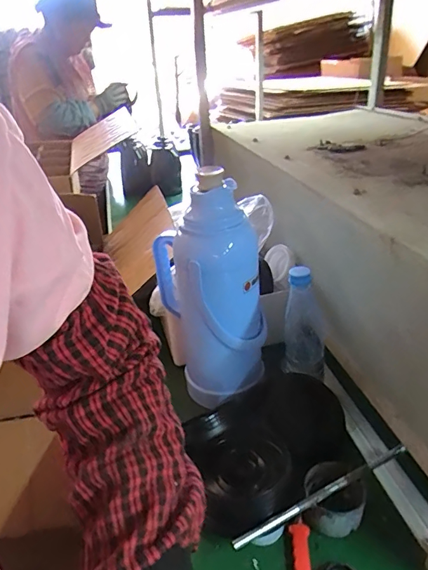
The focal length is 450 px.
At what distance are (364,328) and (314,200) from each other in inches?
8.52

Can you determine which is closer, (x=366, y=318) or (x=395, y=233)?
(x=395, y=233)

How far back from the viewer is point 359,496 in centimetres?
56.9

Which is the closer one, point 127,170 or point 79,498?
point 79,498

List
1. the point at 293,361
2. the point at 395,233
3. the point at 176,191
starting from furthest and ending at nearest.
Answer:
the point at 176,191
the point at 293,361
the point at 395,233

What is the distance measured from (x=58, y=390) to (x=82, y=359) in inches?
2.33

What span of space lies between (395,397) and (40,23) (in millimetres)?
1822

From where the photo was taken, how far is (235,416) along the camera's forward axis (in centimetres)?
65.2

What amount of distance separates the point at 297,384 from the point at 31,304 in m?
0.503

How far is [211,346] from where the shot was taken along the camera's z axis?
0.686m

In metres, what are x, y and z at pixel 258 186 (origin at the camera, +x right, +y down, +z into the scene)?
(0.102, -0.229, 1.034)

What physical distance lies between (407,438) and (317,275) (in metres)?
0.288

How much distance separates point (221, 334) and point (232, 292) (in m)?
0.065

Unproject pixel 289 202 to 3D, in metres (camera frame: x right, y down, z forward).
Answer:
(0.137, -0.150, 0.814)

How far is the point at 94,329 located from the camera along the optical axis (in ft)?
1.091

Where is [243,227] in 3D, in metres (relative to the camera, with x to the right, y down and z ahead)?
(0.042, -0.082, 0.634)

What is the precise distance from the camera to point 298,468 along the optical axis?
57.1cm

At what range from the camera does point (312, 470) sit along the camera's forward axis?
565 mm

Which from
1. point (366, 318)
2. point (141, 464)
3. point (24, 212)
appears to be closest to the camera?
point (24, 212)

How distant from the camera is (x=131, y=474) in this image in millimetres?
335

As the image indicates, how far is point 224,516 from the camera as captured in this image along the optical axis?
549mm

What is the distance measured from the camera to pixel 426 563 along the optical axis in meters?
0.518

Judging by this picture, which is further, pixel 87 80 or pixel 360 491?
pixel 87 80
